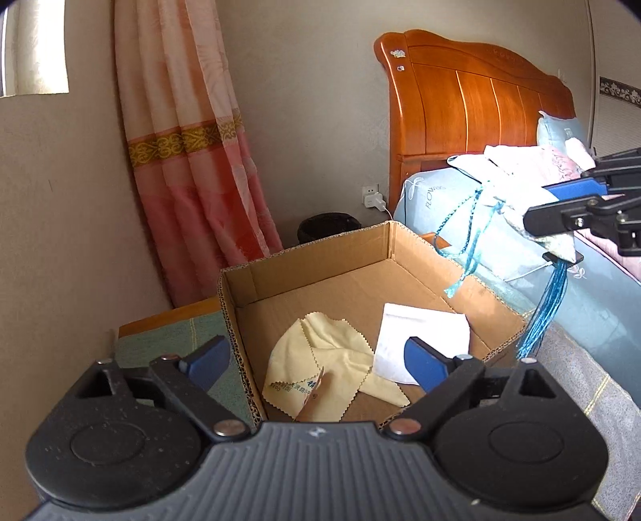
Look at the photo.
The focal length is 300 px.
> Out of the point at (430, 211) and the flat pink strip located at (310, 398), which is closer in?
the flat pink strip located at (310, 398)
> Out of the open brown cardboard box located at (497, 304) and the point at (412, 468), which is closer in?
the point at (412, 468)
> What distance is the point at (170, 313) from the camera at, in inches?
15.5 in
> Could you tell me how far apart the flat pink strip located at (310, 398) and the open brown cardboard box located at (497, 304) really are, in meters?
0.207 m
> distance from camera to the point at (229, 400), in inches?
11.0 in
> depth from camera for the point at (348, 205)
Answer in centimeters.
133.0 cm
